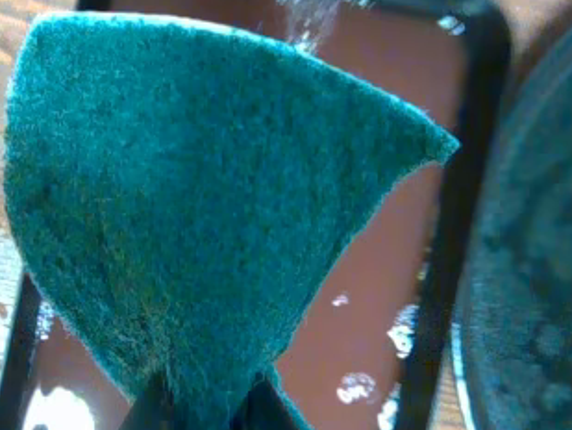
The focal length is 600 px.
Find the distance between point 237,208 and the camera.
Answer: Estimated at 0.090 m.
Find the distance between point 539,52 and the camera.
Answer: Estimated at 0.315 m.
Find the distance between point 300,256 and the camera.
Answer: Estimated at 0.092 m.
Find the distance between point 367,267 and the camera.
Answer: Estimated at 0.300 m.
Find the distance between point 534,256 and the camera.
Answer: Estimated at 0.318 m.
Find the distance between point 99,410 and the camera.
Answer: Estimated at 0.283 m.
